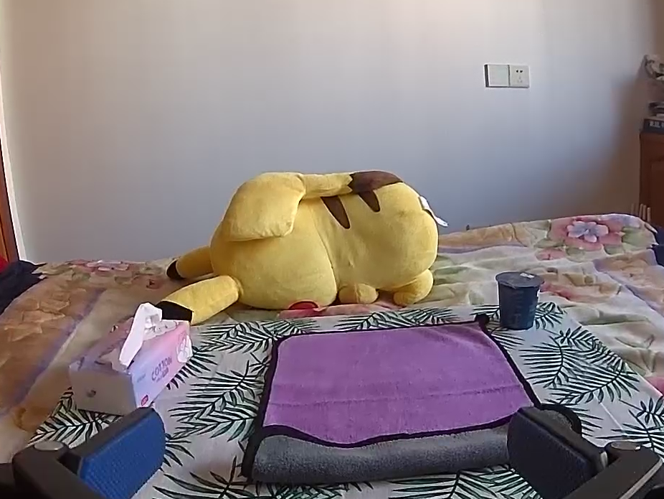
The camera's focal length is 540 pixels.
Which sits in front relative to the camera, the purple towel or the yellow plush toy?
purple towel
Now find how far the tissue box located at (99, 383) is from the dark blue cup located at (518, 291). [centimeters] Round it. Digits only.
52
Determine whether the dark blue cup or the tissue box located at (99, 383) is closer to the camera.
tissue box
